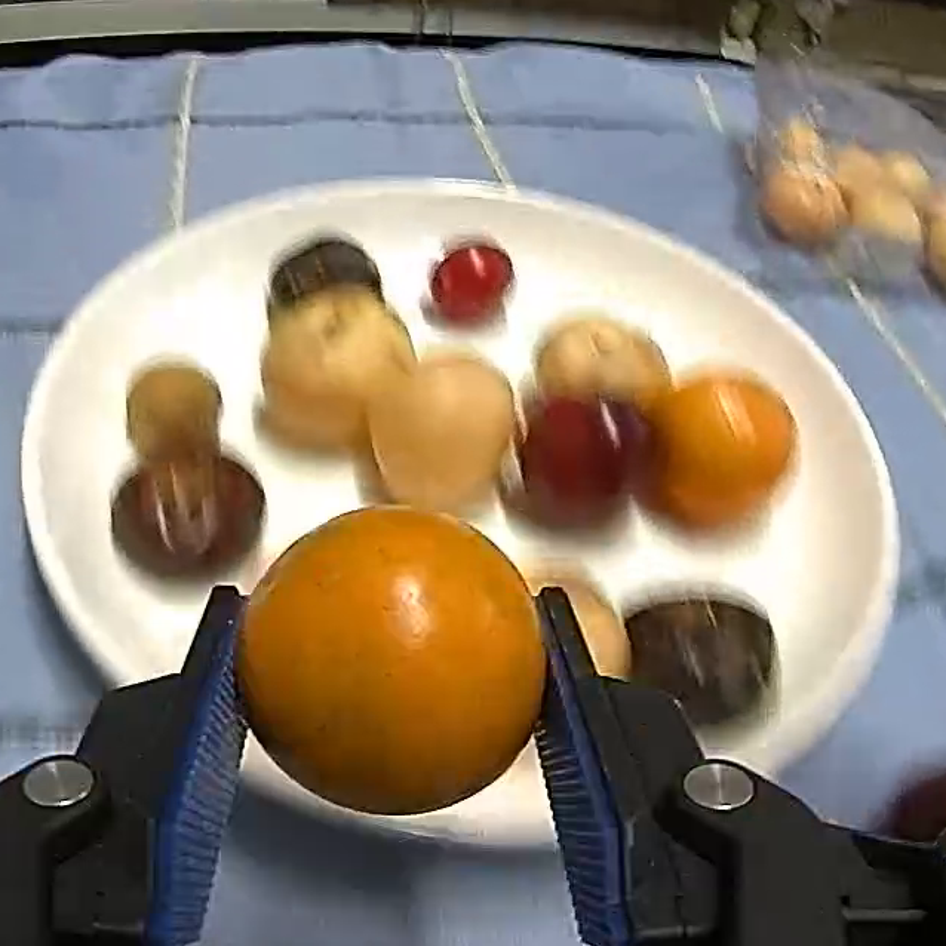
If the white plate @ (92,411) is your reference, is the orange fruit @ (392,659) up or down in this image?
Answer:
Down
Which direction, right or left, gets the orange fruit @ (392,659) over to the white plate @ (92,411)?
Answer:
Left
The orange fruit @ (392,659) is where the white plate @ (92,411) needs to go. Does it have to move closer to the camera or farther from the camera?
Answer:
Closer
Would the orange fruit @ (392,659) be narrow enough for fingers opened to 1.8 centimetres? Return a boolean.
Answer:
False
